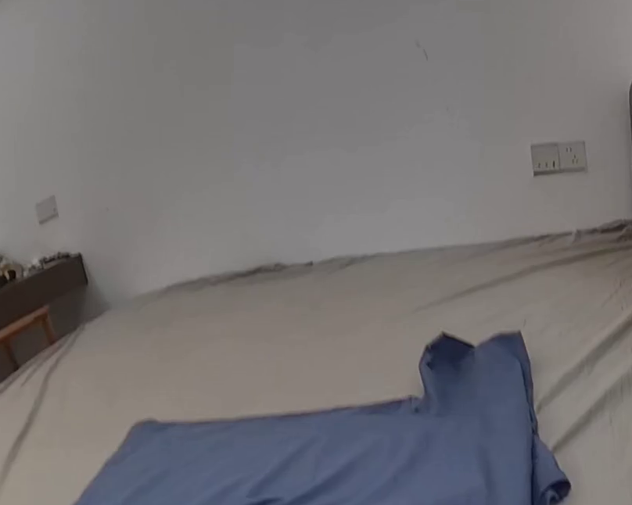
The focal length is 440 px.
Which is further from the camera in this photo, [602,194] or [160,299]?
[160,299]

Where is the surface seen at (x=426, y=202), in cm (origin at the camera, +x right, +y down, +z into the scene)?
(35.4, -16.9, 142.5)

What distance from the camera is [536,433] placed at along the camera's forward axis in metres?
0.403

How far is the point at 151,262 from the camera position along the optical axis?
1.850m

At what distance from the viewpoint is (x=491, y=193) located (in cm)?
134.4

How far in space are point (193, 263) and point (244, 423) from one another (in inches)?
48.48

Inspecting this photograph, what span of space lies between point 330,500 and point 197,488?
0.615 feet

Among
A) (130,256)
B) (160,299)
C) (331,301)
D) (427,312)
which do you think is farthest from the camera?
(130,256)

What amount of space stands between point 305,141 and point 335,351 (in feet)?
3.001

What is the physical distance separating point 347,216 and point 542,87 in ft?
2.515

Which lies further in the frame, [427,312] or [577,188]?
[577,188]

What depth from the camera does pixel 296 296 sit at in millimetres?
1226

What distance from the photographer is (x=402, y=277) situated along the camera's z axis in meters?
1.172

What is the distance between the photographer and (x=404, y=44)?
1343 millimetres

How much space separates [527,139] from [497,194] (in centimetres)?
20.4

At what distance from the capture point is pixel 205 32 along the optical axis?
156.2 centimetres

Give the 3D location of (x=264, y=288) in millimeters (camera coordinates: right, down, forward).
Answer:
(-162, 106, 1409)

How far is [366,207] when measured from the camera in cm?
149.7

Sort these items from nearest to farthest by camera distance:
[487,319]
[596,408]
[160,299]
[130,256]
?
[596,408], [487,319], [160,299], [130,256]

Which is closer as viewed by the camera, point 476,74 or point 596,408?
point 596,408

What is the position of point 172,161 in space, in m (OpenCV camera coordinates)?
(-0.572, -0.354, 1.710)

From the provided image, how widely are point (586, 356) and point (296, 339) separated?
0.565 m

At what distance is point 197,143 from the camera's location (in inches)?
65.31
